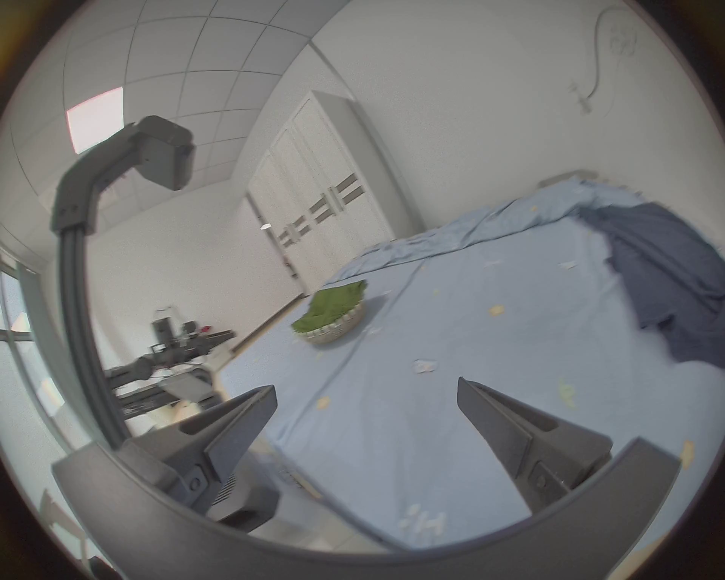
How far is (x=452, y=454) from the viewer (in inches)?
7.43

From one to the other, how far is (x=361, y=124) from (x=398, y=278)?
1.745 m

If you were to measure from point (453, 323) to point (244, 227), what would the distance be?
397.9 centimetres

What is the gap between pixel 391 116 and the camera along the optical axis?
142.9cm

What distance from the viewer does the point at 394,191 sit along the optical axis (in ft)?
5.705

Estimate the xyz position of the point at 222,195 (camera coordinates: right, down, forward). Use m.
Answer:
(-2.684, -1.827, 3.055)

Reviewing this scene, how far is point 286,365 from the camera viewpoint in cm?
62.9

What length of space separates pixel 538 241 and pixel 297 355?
91.1cm

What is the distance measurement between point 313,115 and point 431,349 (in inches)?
75.67

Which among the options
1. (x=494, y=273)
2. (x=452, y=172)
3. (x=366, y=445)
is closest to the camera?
(x=366, y=445)

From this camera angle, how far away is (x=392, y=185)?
173.8 centimetres

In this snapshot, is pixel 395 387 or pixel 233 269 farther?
pixel 233 269

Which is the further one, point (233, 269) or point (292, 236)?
point (233, 269)

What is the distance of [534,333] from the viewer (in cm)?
26.8

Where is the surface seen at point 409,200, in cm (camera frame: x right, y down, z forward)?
(48.3, -90.5, 182.8)

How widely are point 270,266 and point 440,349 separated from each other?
374.9cm

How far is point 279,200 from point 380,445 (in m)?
2.439

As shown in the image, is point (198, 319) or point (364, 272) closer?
point (364, 272)

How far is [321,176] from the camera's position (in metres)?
1.609

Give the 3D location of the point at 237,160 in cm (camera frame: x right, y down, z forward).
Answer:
(-220.4, -231.3, 272.7)

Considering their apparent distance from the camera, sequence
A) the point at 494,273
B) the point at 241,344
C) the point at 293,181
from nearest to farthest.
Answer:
the point at 494,273 < the point at 293,181 < the point at 241,344

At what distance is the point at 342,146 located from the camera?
1.354 m

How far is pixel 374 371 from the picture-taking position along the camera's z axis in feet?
1.352
